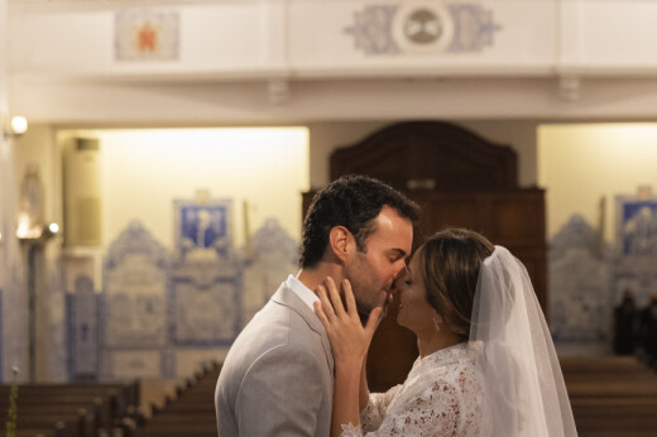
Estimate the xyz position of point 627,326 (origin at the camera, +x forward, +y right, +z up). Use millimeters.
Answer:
(23971, 4312, -1561)

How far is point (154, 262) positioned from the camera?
81.9ft

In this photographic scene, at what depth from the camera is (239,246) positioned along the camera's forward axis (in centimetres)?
2495

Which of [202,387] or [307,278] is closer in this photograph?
[307,278]

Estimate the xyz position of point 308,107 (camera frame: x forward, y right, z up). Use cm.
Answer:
(2024, -23, 133)

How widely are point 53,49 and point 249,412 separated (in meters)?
17.2

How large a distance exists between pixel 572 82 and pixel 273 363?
16.4m

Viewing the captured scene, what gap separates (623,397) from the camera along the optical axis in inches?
653

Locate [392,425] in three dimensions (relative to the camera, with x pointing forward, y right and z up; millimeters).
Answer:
(3701, 141, -457)

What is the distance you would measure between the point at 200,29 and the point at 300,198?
14.0 ft

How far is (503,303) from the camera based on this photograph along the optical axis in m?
3.86

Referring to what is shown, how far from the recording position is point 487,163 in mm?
22723

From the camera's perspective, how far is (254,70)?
1975 centimetres

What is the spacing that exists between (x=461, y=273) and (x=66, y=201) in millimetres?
20765

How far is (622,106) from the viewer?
789 inches

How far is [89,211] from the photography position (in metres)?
24.2

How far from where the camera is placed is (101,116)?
66.7 ft

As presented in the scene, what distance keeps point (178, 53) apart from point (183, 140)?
199 inches

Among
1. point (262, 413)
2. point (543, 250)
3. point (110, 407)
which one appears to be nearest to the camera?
point (262, 413)

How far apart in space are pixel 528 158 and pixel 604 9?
12.0 feet

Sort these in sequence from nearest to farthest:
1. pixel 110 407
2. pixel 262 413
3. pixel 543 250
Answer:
pixel 262 413
pixel 110 407
pixel 543 250

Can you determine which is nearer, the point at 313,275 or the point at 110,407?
the point at 313,275

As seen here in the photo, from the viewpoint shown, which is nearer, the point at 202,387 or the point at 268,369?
the point at 268,369
